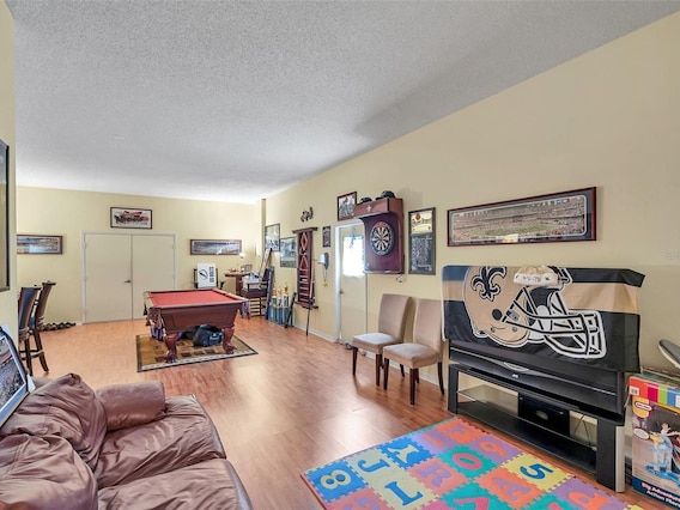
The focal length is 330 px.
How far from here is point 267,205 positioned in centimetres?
803

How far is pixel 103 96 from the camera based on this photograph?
2.95 metres

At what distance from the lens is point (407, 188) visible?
13.4ft

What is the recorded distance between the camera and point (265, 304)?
7773 millimetres

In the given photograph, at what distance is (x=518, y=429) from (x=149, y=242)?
7.87 meters

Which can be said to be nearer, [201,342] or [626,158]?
[626,158]

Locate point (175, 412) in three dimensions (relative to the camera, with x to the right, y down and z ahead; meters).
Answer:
(-1.05, 1.00, 2.05)

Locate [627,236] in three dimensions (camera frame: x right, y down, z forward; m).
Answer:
(1.99, -0.13, 2.38)

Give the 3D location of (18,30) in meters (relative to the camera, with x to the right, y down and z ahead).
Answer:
(-2.12, -1.48, 2.07)

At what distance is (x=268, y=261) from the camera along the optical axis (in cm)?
791

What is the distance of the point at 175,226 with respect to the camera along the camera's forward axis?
785 cm

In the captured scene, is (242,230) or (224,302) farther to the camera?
(242,230)

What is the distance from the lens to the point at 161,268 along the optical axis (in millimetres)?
7683

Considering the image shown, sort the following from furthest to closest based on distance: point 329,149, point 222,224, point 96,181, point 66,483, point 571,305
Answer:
1. point 222,224
2. point 96,181
3. point 329,149
4. point 571,305
5. point 66,483

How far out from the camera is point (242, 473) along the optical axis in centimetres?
215

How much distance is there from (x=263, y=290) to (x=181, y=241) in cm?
244

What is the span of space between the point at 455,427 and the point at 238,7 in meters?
3.40

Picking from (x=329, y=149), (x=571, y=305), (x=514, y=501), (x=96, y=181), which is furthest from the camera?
(x=96, y=181)

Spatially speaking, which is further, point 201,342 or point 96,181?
point 96,181

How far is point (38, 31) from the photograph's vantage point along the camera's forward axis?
2.09 metres

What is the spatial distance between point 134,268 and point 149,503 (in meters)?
7.38

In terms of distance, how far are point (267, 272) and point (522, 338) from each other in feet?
19.9

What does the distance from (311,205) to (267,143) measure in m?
2.03
